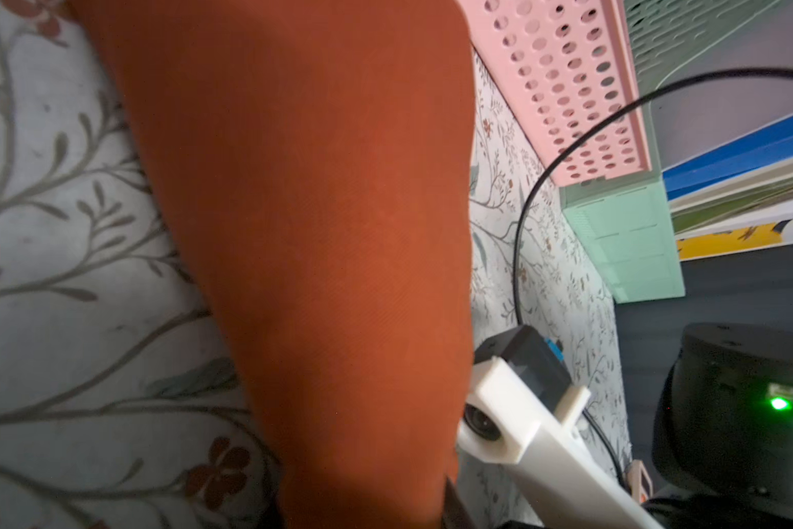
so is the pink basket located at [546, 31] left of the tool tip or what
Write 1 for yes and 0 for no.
0
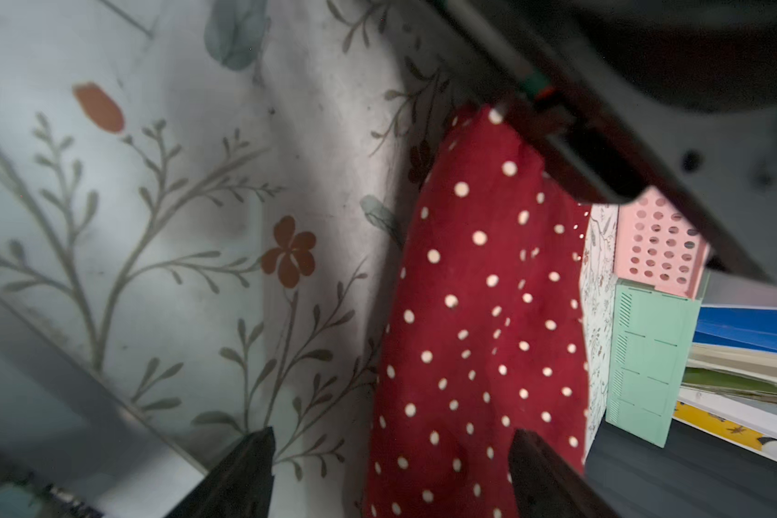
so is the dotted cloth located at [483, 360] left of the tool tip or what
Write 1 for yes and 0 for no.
0
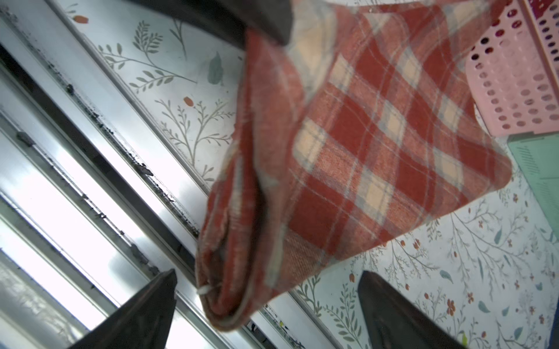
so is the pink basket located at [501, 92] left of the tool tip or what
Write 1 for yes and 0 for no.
0
